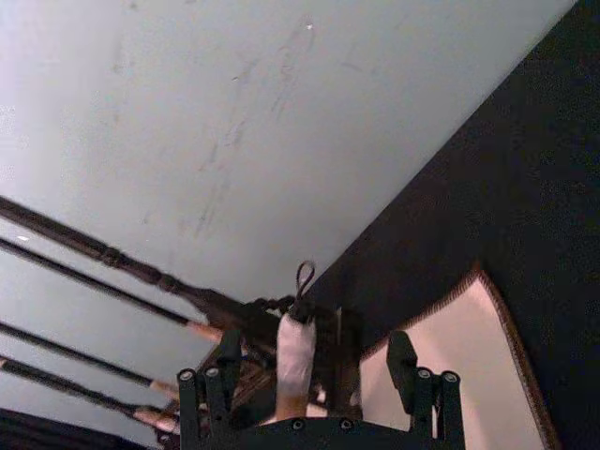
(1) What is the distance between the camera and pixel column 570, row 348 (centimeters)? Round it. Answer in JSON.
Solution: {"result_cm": 16}
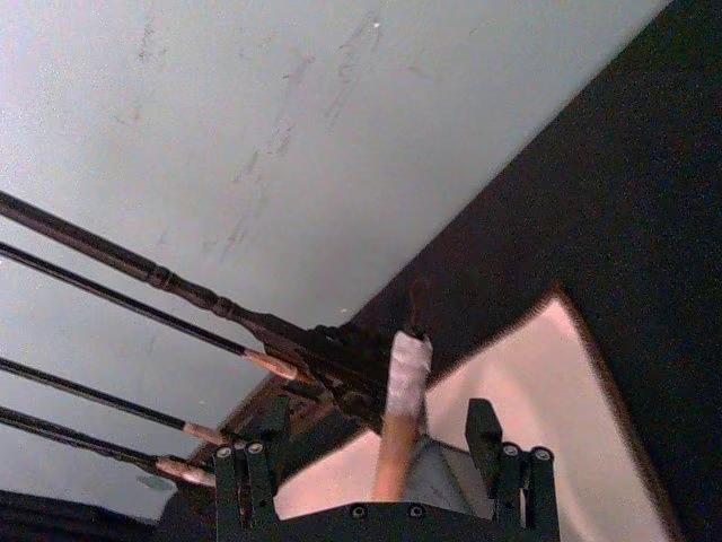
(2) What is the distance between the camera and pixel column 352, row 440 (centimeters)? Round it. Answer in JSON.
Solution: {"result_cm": 38}
